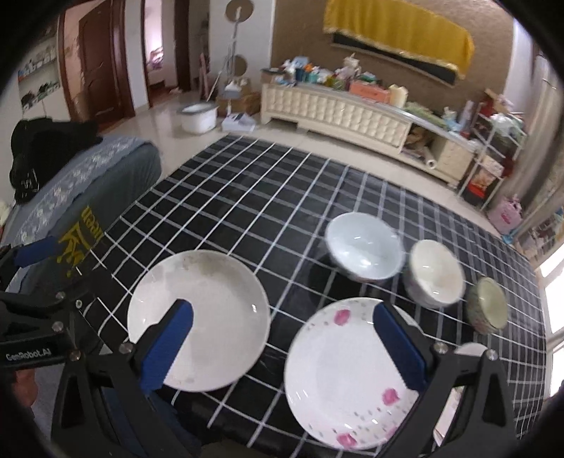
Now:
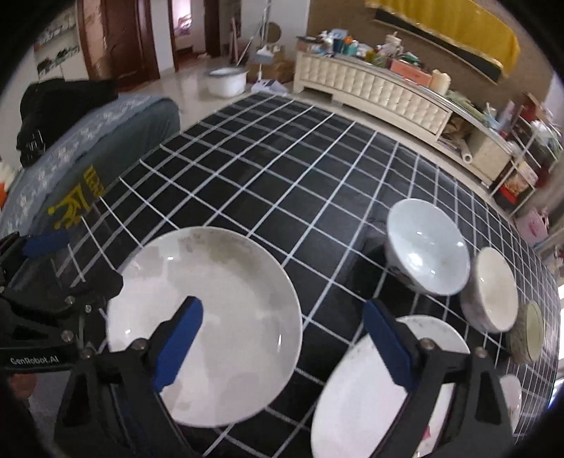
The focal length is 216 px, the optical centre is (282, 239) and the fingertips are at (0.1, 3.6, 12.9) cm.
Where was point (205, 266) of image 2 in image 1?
[198, 278]
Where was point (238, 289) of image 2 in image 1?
[222, 293]
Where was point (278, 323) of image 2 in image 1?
[252, 314]
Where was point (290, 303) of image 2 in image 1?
[260, 300]
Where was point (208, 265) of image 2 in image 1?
[200, 277]
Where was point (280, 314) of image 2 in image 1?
[253, 308]
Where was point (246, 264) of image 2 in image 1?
[228, 274]
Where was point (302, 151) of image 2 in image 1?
[265, 186]
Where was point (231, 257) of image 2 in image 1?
[216, 270]
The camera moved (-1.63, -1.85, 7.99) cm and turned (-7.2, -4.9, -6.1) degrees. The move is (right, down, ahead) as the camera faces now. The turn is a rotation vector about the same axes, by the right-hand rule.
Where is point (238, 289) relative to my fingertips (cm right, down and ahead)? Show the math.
Same point in image 1: (222, 293)
Lens distortion: small
Corrected for the turn = (222, 293) rotated by (7.2, 4.9, 6.1) degrees = (239, 259)
Disparity in y = 259 - 289 = -30 px
Pixels from centre = 259 - 239 = 20 px
Depth = (focal length × move down - pixels from centre × move ahead) / disparity = (216 × (-1.85) - 20 × 7.99) / (-30) = (-399.6 - 159.8) / (-30) = -559.4 / (-30) = 18.6 cm
Right of the camera ≈ -3.9 cm
Down from the camera ≈ 4.5 cm
Offset = (right, down, depth) - fingertips = (-3.9, 4.5, 18.6) - (0.1, 3.6, 12.9) = (-4.0, 0.9, 5.7) cm
Between the fingers? no
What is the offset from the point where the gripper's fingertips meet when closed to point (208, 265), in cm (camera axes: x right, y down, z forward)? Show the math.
Same point in image 1: (200, 277)
Lens distortion: too large to triangulate
Estimated depth ≈ 19.1 cm
Right of the camera ≈ -6.8 cm
Down from the camera ≈ 2.4 cm
Offset = (right, down, depth) - fingertips = (-6.8, 2.4, 19.1) - (0.1, 3.6, 12.9) = (-6.9, -1.2, 6.2) cm
Between the fingers? no
